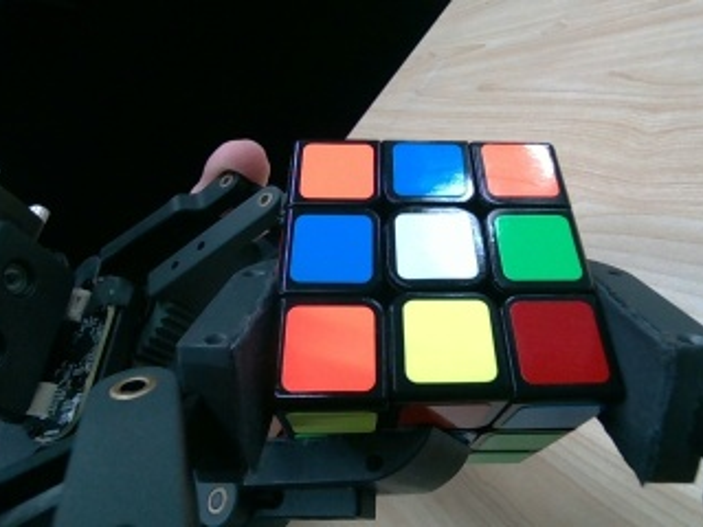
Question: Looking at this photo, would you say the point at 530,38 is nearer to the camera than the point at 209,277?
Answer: No

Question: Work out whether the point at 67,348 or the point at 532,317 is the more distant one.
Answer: The point at 67,348

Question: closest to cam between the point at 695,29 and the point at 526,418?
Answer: The point at 526,418

